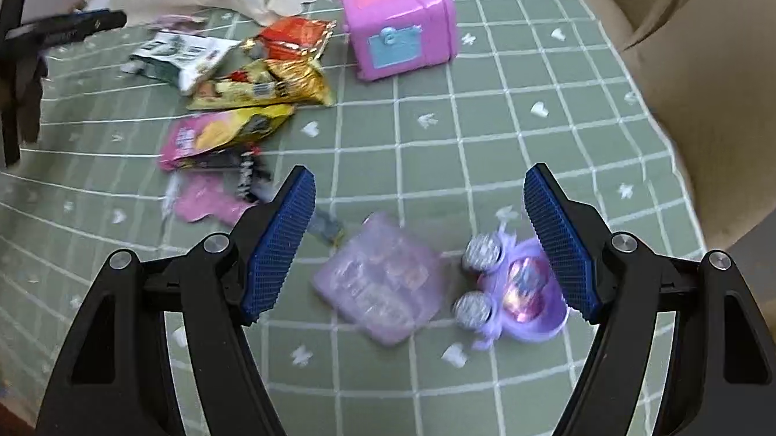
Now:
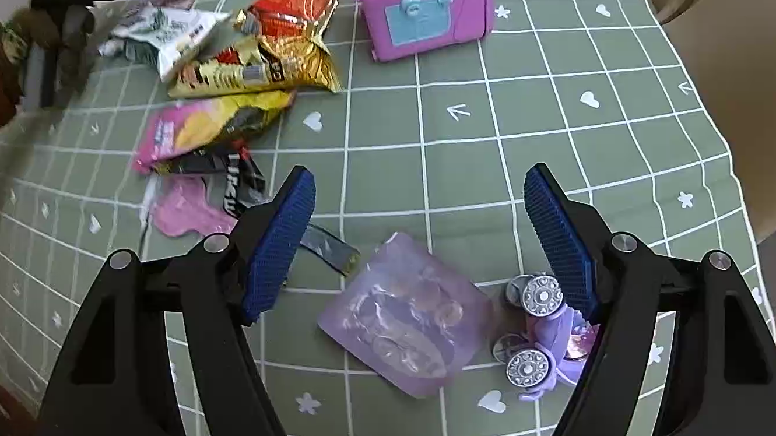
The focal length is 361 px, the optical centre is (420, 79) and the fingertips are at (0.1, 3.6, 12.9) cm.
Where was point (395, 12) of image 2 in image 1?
[376, 41]
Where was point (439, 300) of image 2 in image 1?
[409, 266]
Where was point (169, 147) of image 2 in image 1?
[190, 149]
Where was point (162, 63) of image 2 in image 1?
[185, 80]
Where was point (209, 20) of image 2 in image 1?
[223, 45]
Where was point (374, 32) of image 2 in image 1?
[359, 58]
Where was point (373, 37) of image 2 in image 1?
[359, 61]
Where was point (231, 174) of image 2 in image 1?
[245, 168]
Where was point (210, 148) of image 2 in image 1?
[226, 148]
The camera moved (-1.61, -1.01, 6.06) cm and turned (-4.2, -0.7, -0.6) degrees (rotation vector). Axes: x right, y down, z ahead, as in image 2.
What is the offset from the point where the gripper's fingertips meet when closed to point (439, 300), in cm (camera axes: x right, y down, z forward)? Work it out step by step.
Same point in image 1: (409, 266)
Lens distortion: too large to triangulate
Depth by eye ~ 16.9 cm
Right of the camera ~ 1.0 cm
Down from the camera ~ 12.0 cm
Offset = (right, down, depth) - fingertips = (1.0, 12.0, 16.9) - (0.1, 3.6, 12.9) = (0.9, 8.4, 4.0) cm
Would the fingertips close on that exact spot? no
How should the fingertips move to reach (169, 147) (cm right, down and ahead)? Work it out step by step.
Same point in image 1: (190, 149)
Lens distortion: too large to triangulate
Depth by eye ~ 20.6 cm
Right of the camera ~ -17.7 cm
Down from the camera ~ 4.8 cm
Offset = (right, down, depth) - fingertips = (-17.7, 4.8, 20.6) - (0.1, 3.6, 12.9) = (-17.8, 1.2, 7.7) cm
Would the fingertips close on that exact spot? no
